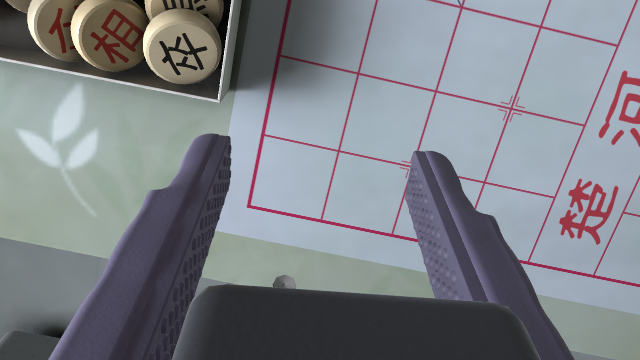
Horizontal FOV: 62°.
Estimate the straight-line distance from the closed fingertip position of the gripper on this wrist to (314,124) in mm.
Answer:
163

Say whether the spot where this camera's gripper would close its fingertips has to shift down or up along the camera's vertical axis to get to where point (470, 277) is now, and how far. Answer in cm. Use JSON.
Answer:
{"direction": "down", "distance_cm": 2.4}

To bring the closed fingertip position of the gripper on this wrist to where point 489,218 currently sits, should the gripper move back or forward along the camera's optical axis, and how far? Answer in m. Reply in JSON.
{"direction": "back", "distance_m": 0.038}

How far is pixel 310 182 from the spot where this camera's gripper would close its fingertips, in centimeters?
17.4

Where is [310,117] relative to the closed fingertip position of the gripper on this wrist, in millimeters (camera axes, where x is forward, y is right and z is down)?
(159, -6, -34)

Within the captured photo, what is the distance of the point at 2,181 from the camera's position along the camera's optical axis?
1.116 ft

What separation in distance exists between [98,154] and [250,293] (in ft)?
1.035

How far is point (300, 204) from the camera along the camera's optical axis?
1.142ft

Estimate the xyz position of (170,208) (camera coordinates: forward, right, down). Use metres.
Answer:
(0.121, -0.034, 0.006)

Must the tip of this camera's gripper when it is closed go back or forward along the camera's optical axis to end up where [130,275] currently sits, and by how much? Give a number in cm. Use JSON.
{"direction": "back", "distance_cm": 6.9}

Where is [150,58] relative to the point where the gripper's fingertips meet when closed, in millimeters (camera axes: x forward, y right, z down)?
(111, -88, -59)

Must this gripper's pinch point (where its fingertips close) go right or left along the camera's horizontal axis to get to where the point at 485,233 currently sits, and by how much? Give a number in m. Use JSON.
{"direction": "right", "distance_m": 0.038}

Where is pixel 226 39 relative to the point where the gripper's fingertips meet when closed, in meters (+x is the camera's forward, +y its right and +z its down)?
(0.112, -0.049, -0.069)

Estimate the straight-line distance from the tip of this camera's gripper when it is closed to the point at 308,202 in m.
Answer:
0.180

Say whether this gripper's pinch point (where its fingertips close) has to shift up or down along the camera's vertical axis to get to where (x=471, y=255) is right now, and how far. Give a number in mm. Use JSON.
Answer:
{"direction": "down", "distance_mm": 20}

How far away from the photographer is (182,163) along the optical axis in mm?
145

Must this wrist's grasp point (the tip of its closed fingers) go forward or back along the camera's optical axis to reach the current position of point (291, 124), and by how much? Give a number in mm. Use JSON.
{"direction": "forward", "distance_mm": 160}

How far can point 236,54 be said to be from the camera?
31.4cm

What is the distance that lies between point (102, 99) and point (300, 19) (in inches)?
5.03

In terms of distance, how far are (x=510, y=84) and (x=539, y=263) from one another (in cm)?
12.7
